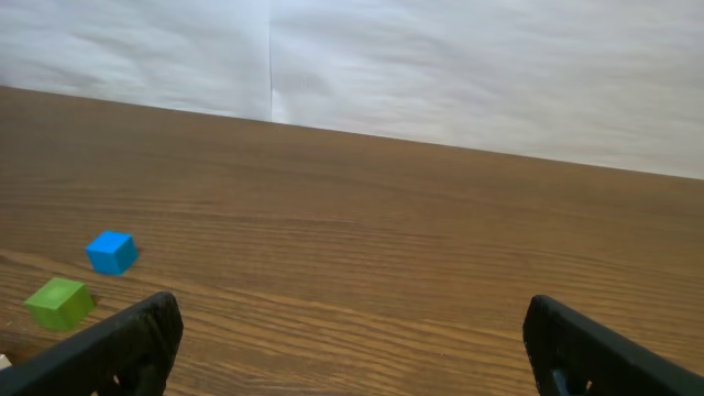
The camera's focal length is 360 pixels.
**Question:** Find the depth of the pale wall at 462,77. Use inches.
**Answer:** 22.0

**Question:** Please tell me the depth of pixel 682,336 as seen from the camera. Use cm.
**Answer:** 31.3

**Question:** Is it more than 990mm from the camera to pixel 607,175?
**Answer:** No.

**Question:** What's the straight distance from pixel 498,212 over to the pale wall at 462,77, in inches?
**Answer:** 9.1

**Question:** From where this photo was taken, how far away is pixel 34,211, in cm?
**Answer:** 38.7

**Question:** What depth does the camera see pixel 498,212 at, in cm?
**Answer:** 46.0

